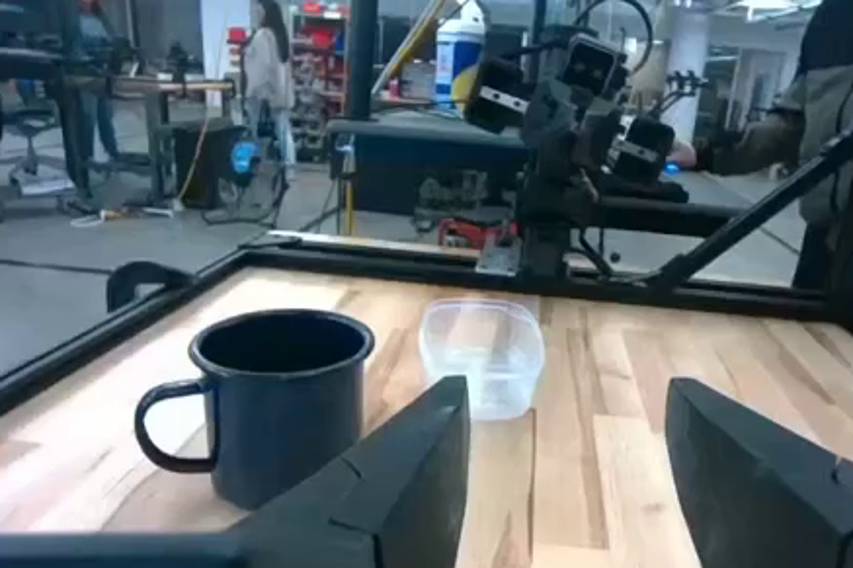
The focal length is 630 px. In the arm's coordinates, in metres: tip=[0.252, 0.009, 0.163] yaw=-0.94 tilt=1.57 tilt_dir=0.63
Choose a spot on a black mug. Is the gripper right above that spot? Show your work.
Black mug: at (266, 432)
Going straight down, the gripper lands: below the picture
Gap right in the picture ≈ -0.127 m
Gap up in the picture ≈ 0.188 m
Picture right, in the arm's axes = (cos(yaw), sin(yaw)) = (cos(-0.94), sin(-0.94)) = (0.590, -0.808)
Picture up, in the arm's axes = (-sin(yaw), cos(yaw)) = (0.808, 0.590)
Move = gap right × picture right + gap up × picture up = -0.127 × (0.590, -0.808) + 0.188 × (0.808, 0.590) = (0.077, 0.214) m
New position = tip + move = (0.252, 0.009) + (0.077, 0.214) = (0.329, 0.223) m
Length of the move = √(0.077² + 0.214²) = 0.227 m
Lined up (within 0.02 m)? 0.227 ≥ 0.02, so no
